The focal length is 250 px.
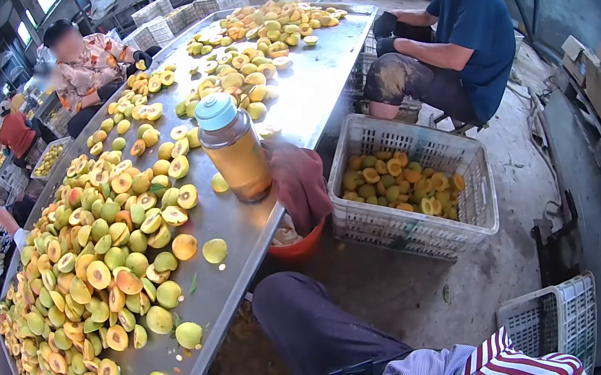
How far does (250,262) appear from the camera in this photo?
0.422 metres

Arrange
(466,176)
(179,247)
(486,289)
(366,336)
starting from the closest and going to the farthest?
(366,336) → (179,247) → (486,289) → (466,176)

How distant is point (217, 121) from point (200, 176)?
0.957 feet

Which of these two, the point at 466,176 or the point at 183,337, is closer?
the point at 183,337

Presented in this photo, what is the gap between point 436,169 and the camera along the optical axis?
890 mm

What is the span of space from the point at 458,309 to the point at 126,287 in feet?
3.304

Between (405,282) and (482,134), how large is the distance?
999mm

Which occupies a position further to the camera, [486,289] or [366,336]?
[486,289]

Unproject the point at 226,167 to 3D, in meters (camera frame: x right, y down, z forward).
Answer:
(-0.134, -0.037, 0.440)

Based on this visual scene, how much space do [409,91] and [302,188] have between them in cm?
51.4

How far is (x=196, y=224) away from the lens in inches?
21.10

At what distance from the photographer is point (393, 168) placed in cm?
84.8

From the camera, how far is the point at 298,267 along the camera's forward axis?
2.665 ft

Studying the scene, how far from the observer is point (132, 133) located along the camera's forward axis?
805mm

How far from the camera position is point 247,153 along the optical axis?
16.84 inches

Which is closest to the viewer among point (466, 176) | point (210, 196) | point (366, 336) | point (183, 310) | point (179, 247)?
point (366, 336)

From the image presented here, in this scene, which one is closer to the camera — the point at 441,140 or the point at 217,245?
the point at 217,245

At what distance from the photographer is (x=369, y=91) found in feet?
2.439

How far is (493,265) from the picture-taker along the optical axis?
2.422 ft

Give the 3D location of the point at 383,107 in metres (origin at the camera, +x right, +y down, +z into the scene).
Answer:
(0.273, -0.264, 0.763)

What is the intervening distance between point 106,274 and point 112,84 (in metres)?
1.121

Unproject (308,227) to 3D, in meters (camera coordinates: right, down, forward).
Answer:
(0.017, 0.087, 0.546)

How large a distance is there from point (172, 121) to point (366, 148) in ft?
2.353
